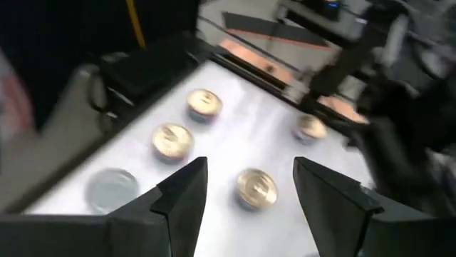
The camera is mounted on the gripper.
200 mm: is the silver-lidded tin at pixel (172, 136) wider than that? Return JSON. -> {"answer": false}
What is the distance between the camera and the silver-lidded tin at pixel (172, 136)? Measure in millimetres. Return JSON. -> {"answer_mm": 518}
